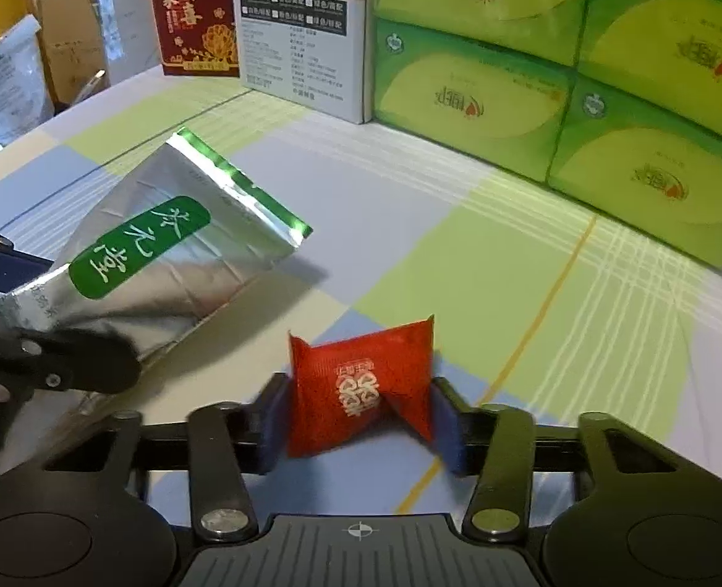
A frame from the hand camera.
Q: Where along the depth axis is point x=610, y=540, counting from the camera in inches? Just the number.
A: 1.9
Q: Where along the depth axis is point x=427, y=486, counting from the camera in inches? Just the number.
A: 5.9
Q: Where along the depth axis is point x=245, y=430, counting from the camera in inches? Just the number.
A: 3.7
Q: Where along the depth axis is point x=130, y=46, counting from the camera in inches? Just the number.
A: 33.3
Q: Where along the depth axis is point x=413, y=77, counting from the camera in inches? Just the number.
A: 10.9
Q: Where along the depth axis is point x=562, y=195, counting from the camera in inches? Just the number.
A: 10.5
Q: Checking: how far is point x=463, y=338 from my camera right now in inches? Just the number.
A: 7.6
